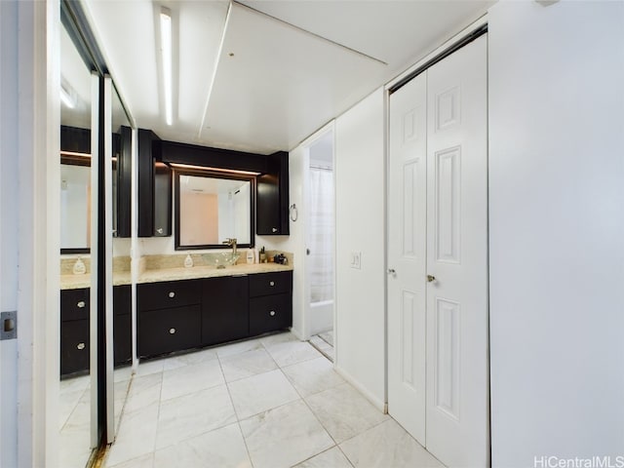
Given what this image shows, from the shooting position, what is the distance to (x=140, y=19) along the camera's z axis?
3.90 ft

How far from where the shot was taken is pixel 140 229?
254cm

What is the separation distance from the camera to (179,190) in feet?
10.0

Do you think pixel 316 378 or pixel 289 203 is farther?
pixel 289 203

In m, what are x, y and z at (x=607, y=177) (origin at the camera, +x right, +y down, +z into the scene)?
(1.00, -0.19, 0.83)

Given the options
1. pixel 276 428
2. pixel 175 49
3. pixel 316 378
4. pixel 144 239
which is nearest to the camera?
pixel 175 49

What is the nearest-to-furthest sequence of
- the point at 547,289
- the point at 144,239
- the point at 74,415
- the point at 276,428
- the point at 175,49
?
the point at 547,289 < the point at 74,415 < the point at 175,49 < the point at 276,428 < the point at 144,239

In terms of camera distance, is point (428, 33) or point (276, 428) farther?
point (276, 428)

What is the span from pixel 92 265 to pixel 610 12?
2.43 metres

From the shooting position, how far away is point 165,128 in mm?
2502

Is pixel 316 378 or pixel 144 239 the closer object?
pixel 316 378

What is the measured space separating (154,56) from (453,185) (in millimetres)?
1864

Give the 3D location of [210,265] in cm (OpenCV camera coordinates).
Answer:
(-134, 42, 324)

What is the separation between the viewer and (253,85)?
1753 millimetres

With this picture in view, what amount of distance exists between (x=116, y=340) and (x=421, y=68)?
9.97 feet

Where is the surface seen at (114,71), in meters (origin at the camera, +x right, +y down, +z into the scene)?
(-1.25, -1.03, 1.56)

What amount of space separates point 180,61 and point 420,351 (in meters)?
2.30

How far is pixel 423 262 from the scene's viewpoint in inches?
58.8

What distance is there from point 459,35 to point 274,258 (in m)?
2.97

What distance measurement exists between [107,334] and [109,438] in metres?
0.64

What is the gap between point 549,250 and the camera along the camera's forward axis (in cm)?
97

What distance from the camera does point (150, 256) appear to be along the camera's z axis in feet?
9.62

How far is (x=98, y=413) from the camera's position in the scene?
1475mm
